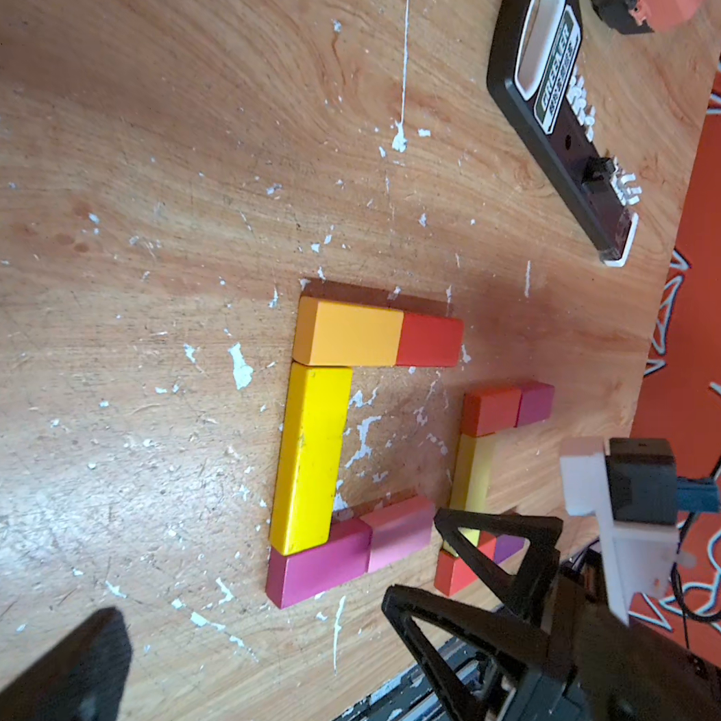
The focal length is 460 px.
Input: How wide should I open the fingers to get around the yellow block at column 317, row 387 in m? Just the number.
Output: 0.032
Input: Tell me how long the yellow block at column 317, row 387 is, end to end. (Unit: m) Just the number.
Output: 0.090
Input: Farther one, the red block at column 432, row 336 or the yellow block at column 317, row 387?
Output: red block
